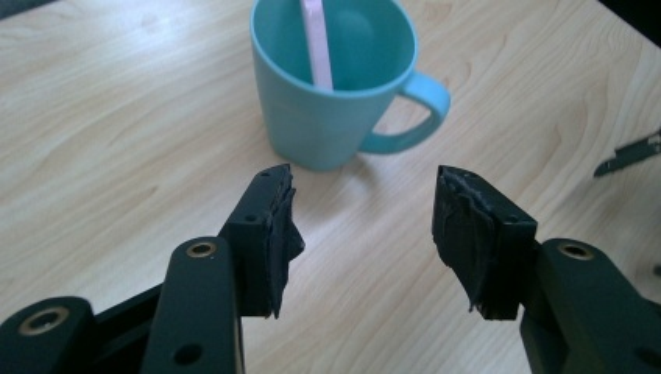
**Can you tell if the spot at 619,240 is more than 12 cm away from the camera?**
yes

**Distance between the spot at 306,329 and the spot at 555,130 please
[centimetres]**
28 cm

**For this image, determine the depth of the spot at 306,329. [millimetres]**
209 mm

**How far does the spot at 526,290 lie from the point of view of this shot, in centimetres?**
7 cm

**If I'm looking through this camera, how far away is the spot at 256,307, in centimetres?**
8 cm

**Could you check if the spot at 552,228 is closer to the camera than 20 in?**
yes

